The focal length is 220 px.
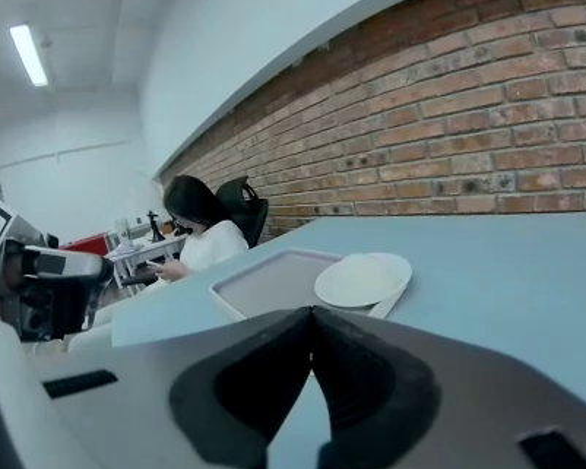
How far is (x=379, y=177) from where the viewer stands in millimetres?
714

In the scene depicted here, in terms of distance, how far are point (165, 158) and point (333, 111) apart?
2208 mm

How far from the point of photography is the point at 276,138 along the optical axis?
3.372 ft

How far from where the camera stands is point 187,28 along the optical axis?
3.632 ft

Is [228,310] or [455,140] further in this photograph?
[455,140]

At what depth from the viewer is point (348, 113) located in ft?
2.307

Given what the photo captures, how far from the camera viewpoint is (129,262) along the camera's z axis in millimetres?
1173

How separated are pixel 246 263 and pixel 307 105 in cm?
67.6

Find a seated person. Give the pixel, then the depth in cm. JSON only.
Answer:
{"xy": [199, 228], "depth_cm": 93.6}

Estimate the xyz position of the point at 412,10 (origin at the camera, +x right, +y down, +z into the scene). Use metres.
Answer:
(0.350, -0.662, 0.395)

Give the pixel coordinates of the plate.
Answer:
(364,279)

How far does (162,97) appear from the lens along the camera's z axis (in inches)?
72.14

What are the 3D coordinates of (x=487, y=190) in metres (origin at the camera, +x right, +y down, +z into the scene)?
(0.543, -0.105, 0.473)

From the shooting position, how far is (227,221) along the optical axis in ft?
3.057

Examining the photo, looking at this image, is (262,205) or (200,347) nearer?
(200,347)

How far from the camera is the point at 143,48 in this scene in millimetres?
2107

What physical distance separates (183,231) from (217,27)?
4.009ft

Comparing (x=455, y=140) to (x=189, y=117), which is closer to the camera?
(x=455, y=140)

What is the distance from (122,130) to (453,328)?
4314mm
